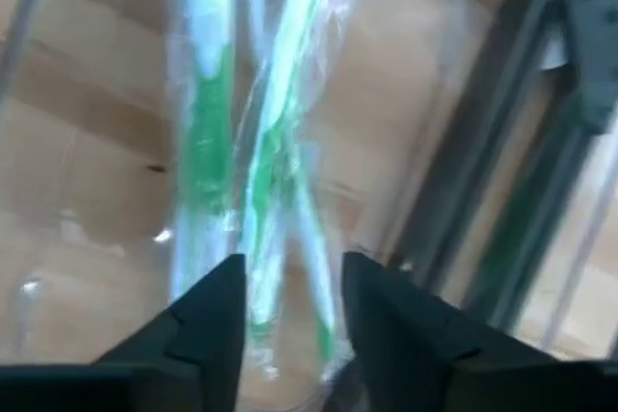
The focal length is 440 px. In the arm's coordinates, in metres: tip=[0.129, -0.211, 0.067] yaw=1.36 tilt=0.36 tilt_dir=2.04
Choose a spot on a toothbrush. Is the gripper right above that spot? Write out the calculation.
Toothbrush: at (211, 231)
Where the gripper would land: (241, 220)
Gap right in the picture ~ -0.013 m
Gap up in the picture ~ -0.004 m
Picture right, in the arm's axes = (cos(yaw), sin(yaw)) = (cos(1.36), sin(1.36)) = (0.209, 0.978)
Picture up, in the arm's axes = (-sin(yaw), cos(yaw)) = (-0.978, 0.209)
Move = gap right * picture right + gap up * picture up = -0.013 * (0.209, 0.978) + (-0.004) * (-0.978, 0.209) = (0.001, -0.014) m
New position = tip + move = (0.129, -0.211) + (0.001, -0.014) = (0.130, -0.225) m
Length of the move = sqrt(0.001**2 + (-0.014)**2) = 0.014 m
Lined up (within 0.02 m)? 0.014 < 0.02, so yes
